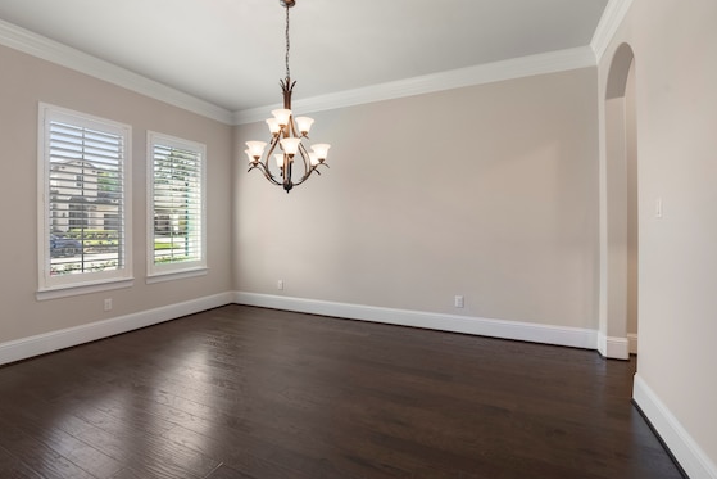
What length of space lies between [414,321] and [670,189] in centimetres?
270

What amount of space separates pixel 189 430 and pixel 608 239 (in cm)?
362

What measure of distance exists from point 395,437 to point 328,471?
0.46 metres

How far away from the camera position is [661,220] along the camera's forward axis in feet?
6.72

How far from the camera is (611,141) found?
10.2ft

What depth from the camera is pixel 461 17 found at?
2.77 m

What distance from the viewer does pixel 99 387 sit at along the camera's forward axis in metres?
2.47

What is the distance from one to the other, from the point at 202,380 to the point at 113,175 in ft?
8.22

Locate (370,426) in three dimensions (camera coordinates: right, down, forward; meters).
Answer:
(0.06, 1.12, 2.07)

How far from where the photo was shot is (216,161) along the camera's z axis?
4856mm

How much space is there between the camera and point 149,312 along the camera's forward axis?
398 centimetres

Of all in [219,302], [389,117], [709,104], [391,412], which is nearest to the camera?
[709,104]

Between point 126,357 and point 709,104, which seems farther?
point 126,357

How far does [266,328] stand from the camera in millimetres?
3978

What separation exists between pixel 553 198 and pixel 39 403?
460 cm

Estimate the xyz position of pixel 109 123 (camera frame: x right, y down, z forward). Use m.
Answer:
(-2.72, -1.26, 3.48)

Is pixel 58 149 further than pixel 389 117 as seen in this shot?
No

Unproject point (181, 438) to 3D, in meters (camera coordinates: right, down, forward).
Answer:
(-1.02, 1.13, 1.90)

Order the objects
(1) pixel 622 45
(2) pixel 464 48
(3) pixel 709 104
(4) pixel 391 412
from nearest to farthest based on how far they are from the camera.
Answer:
(3) pixel 709 104, (4) pixel 391 412, (1) pixel 622 45, (2) pixel 464 48

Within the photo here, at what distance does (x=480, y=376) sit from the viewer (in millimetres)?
2806

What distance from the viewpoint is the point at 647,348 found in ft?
7.43

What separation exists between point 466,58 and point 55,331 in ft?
16.1
